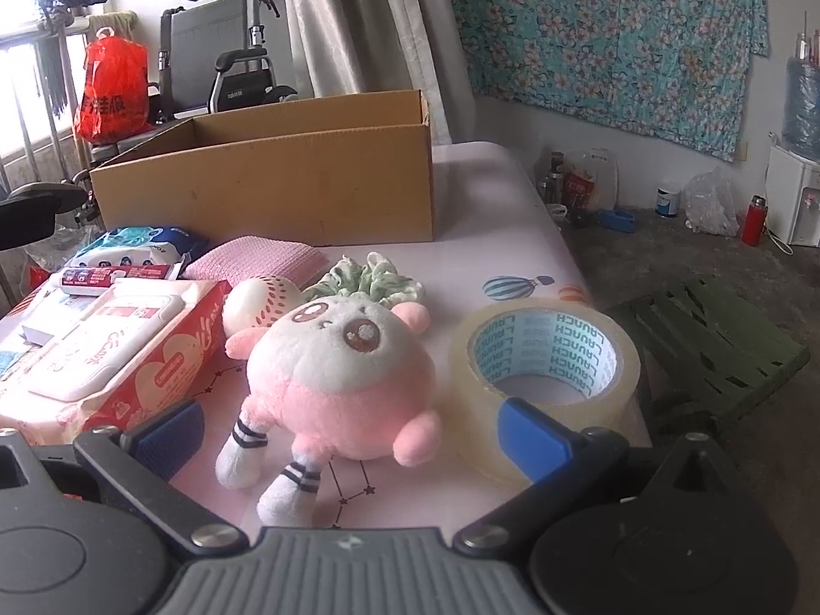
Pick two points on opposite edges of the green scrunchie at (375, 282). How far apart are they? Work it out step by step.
True size ≈ 7.8 cm
Edges: (323, 275), (420, 283)
Size in pixels = √((420 − 323)² + (283 − 275)²) = 97 px
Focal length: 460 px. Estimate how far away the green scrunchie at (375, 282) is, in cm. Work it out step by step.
Depth = focal length × true size / size in pixels = 460 × 7.8 / 97 = 37.0 cm
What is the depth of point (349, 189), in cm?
46.9
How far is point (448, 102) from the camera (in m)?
1.048
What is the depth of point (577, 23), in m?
1.314
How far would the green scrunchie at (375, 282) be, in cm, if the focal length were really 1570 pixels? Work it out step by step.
Depth = focal length × true size / size in pixels = 1570 × 7.8 / 97 = 126.2 cm
